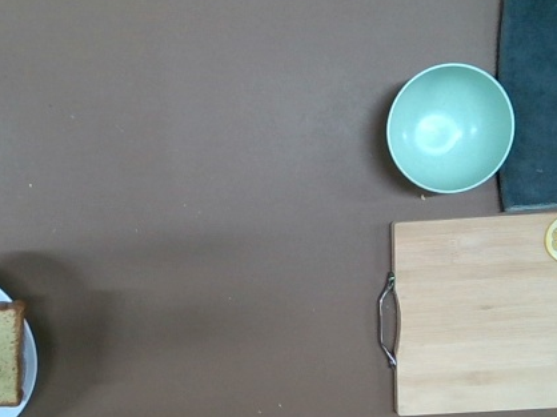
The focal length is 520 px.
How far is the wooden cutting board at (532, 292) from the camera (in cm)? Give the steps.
True span ≈ 23.6 cm
Opposite edges: (529, 215), (539, 408)
Span in the image = √((539 - 529)² + (408 - 215)²) = 193 px
Depth = focal length × true span / span in the image = 520 × 23.6 / 193 = 63.6 cm
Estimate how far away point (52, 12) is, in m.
0.576
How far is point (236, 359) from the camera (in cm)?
62.8
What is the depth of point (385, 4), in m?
0.570
